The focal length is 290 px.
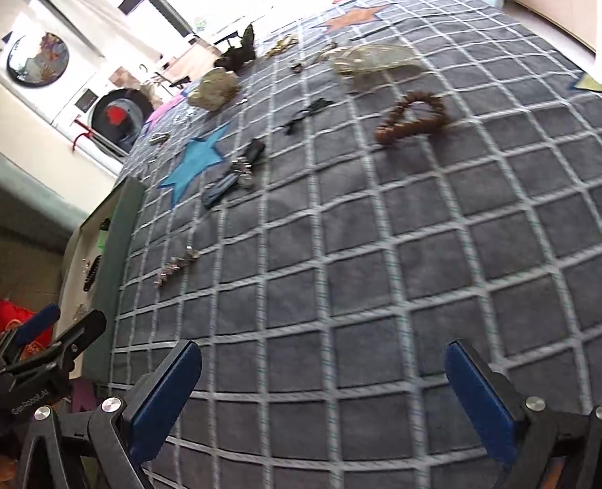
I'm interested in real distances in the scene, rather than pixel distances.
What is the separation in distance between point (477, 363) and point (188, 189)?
31.1 centimetres

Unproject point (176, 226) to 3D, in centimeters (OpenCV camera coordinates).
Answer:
(-13.0, -2.0, 28.2)

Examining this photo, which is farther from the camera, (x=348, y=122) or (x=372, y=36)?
(x=372, y=36)

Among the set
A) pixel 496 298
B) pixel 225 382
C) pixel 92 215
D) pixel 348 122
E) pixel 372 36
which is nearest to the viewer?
pixel 496 298

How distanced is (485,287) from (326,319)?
8.6cm

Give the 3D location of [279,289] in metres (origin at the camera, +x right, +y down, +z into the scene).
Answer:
(-0.014, 0.028, 0.180)

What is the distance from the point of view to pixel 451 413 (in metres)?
0.100

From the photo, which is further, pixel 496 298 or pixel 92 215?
pixel 92 215

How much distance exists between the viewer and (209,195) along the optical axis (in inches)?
10.36

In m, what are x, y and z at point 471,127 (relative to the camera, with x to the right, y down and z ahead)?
(0.115, -0.083, 0.162)

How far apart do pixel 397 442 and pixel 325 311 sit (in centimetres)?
8.0

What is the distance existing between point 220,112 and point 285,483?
0.421m

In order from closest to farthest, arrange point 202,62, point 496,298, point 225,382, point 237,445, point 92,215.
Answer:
1. point 496,298
2. point 237,445
3. point 225,382
4. point 92,215
5. point 202,62

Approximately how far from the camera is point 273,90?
32.3 cm

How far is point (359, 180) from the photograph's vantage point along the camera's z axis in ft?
0.617

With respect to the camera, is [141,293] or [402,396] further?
[141,293]

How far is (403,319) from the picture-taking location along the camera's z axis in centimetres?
13.3

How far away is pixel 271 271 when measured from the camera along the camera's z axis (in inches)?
7.47

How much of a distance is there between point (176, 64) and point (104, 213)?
1.546 meters

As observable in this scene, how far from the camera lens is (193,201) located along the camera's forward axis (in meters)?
0.286

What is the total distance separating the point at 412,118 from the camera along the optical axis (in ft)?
0.629

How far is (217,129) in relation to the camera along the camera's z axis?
1.139 feet

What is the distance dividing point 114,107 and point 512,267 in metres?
2.048
